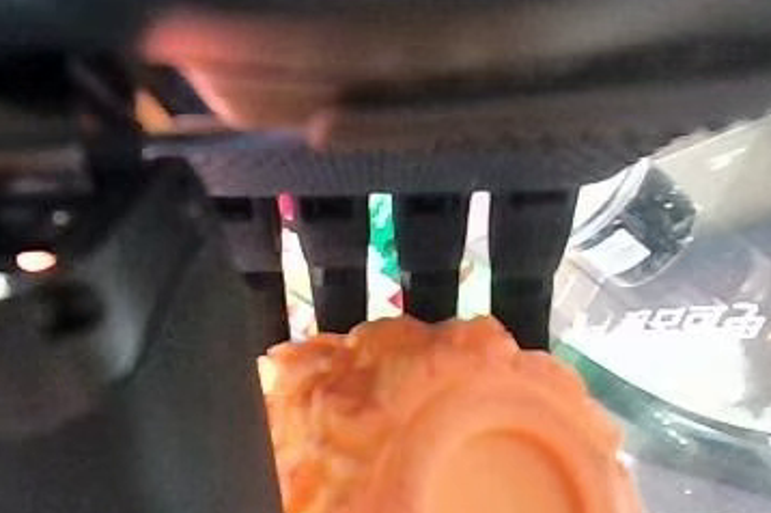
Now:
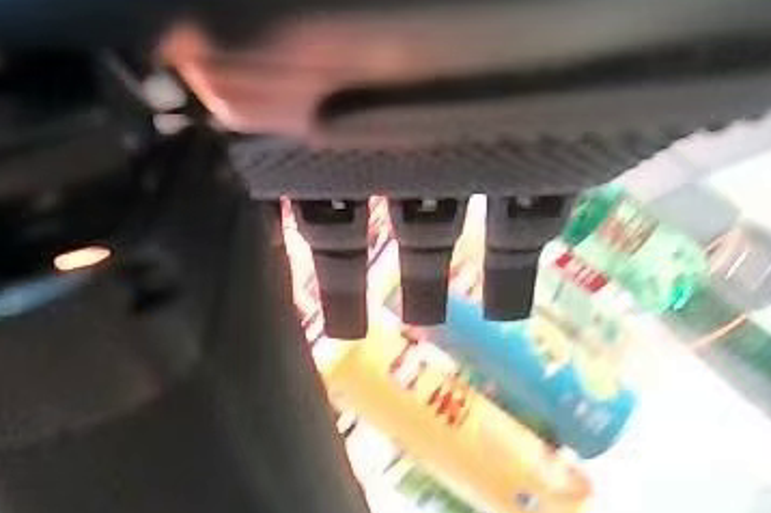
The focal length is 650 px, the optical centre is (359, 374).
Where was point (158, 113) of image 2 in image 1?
moved
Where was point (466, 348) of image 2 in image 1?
hidden
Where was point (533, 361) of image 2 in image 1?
hidden
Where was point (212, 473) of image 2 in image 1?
on the gripper
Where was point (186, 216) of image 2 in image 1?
on the gripper
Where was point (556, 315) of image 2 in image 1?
hidden
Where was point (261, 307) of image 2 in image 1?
on the gripper
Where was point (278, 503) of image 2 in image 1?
on the gripper
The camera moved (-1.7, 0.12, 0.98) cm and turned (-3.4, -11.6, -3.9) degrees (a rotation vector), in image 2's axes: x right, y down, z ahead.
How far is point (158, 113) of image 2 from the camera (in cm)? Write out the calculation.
Match in image 1: it moved, so can't triangulate
Estimated depth: about 5.5 cm
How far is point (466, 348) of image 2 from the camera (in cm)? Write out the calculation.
Match in image 1: hidden, so can't triangulate
Estimated depth: about 39.5 cm
